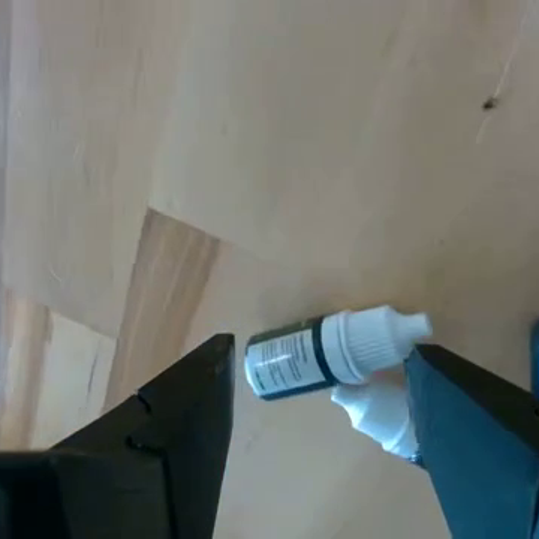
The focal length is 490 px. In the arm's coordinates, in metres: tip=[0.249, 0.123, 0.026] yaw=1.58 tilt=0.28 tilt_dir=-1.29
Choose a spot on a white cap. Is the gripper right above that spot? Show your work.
White cap: at (369, 337)
Going straight down, the gripper lands at: (336, 331)
Offset right in the image ≈ 0.008 m
Offset up in the image ≈ 0.000 m
Image right, in the arm's axes = (cos(yaw), sin(yaw)) = (cos(1.58), sin(1.58)) = (-0.009, 1.000)
Image up, in the arm's axes = (-sin(yaw), cos(yaw)) = (-1.000, -0.009)
Move = offset right × image right + offset up × image up = 0.008 × (-0.009, 1.000) + 0.000 × (-1.000, -0.009) = (0.000, 0.008) m
New position = tip + move = (0.249, 0.123) + (0.000, 0.008) = (0.249, 0.131) m
Distance to move = √(0.000² + 0.008²) = 0.008 m
Lined up (within 0.02 m)? 0.008 < 0.02, so yes
